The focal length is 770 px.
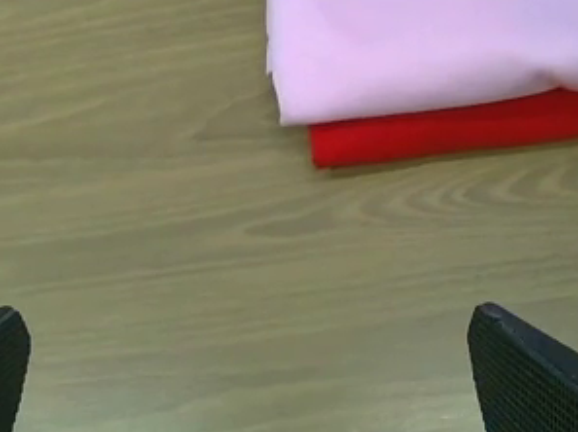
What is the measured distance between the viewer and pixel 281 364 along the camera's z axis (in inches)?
14.03

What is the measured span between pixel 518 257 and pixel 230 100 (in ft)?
0.56

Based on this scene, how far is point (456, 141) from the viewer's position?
37.0cm

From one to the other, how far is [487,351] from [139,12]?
363 millimetres

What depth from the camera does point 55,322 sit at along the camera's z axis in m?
0.38

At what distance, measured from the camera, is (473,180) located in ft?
1.24

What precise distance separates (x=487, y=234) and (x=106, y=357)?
0.634 feet

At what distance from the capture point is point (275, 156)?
15.71 inches

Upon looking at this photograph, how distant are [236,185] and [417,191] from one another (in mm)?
92

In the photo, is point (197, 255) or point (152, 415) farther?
point (197, 255)

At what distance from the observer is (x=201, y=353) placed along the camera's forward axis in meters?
0.36

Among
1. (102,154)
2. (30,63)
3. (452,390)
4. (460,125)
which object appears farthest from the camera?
(30,63)

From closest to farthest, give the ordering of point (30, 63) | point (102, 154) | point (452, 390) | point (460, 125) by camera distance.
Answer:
point (452, 390), point (460, 125), point (102, 154), point (30, 63)

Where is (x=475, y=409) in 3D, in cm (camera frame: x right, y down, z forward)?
(8.2, 8.5, 33.7)

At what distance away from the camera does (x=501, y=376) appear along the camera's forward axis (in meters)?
0.13

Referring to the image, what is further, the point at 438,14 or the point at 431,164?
the point at 431,164

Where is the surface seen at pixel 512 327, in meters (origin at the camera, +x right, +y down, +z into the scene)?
(0.038, 0.019, 0.129)

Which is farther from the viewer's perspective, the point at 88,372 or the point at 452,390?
the point at 88,372

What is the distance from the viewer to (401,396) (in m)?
0.34

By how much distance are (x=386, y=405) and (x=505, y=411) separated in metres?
0.22

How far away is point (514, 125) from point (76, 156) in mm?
229

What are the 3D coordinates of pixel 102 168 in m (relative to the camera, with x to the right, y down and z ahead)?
(-0.101, -0.026, 0.410)

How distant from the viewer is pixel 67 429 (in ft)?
1.17
